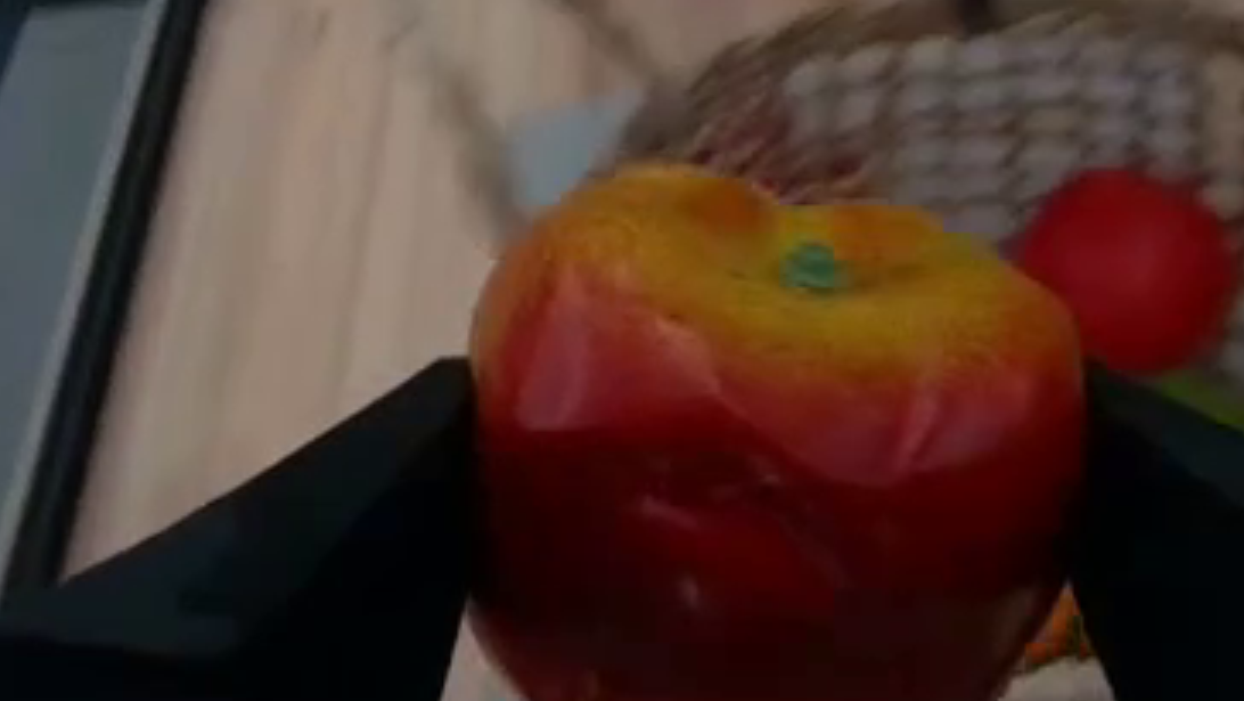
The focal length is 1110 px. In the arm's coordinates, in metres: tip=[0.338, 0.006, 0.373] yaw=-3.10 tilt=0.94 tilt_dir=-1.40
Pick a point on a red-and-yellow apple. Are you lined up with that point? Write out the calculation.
Red-and-yellow apple: pixel (770, 473)
Where the gripper would land if it went straight down: (782, 422)
Error right in the image ≈ 0.000 m
Error up in the image ≈ -0.014 m
Image right, in the arm's axes = (cos(yaw), sin(yaw)) = (cos(-3.10), sin(-3.10)) = (-0.999, -0.042)
Image up, in the arm's axes = (-sin(yaw), cos(yaw)) = (0.042, -0.999)
Move = error right · image right + error up · image up = 0.000 · (-0.999, -0.042) + (-0.014) · (0.042, -0.999) = (-0.001, 0.014) m
New position = tip + move = (0.338, 0.006) + (-0.001, 0.014) = (0.337, 0.020) m
Length of the move = √((-0.001)² + 0.014²) = 0.014 m
Lined up (within 0.02 m)? 0.014 < 0.02, so yes
